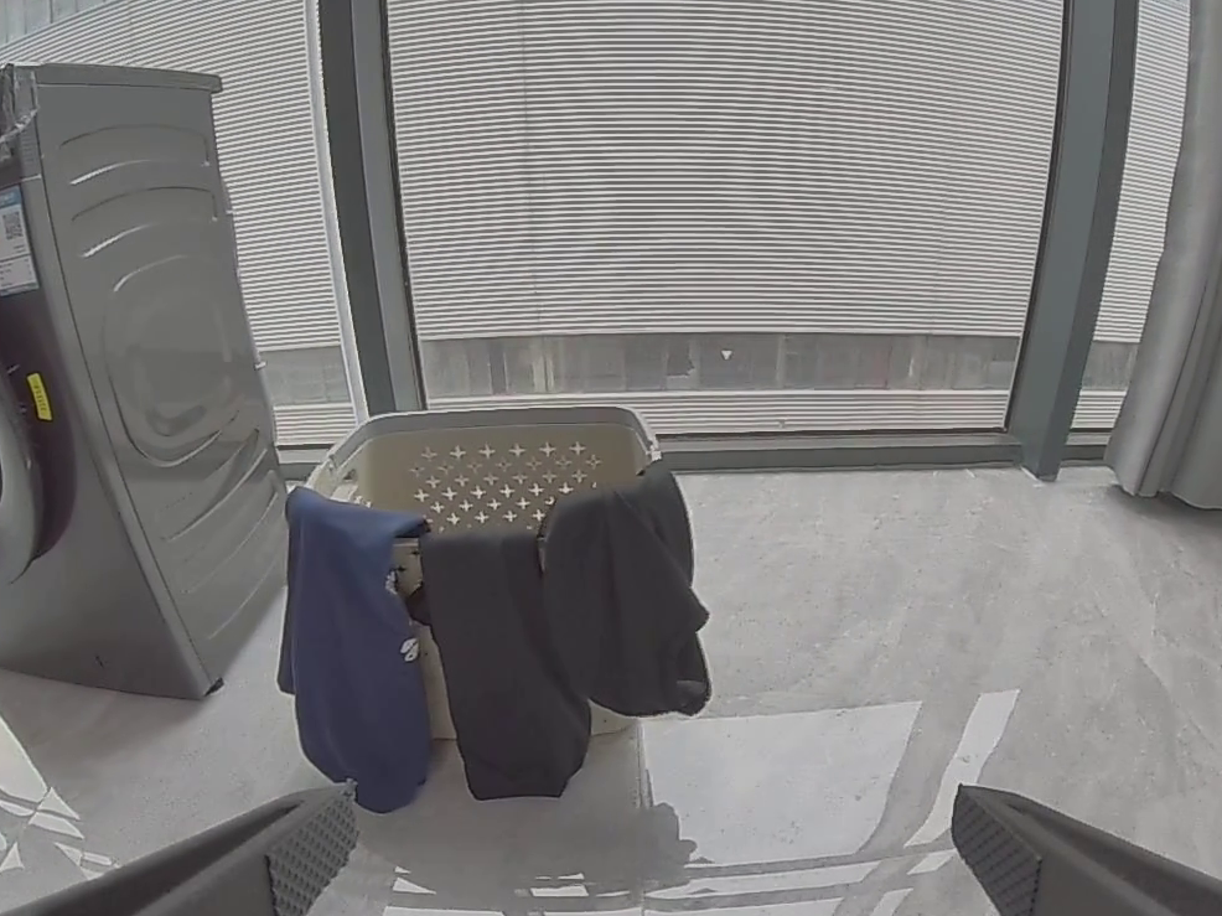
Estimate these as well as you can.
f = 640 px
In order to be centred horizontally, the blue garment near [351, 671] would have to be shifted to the right.
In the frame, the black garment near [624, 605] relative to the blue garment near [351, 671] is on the right.
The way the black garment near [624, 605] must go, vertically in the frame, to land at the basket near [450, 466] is up.
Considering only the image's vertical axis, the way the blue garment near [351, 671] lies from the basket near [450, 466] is down.
